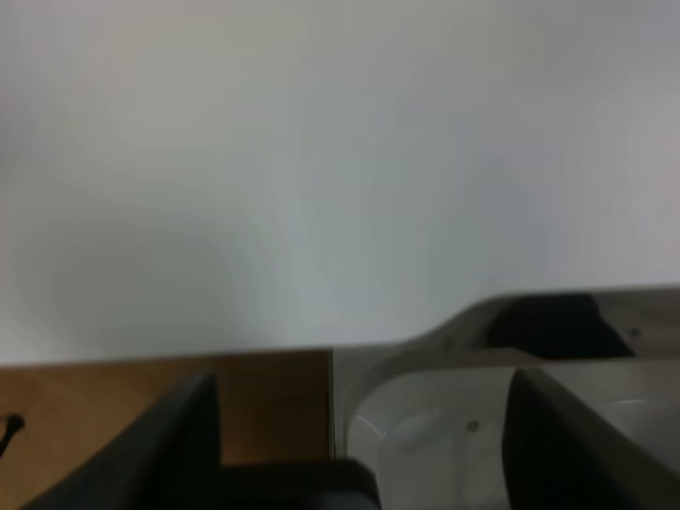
Q1. Is it more than 20 cm from the camera to pixel (364, 290)?
A1. Yep.

Q2. For this image, determine the depth of pixel (32, 143).
A2. 28.1 cm.

Q3. Estimate the distance between the camera and pixel (74, 228).
A3. 29.9 cm.

Q4. Quick check: how far is pixel (635, 200) from pixel (192, 283)?
A4. 22.2 cm.

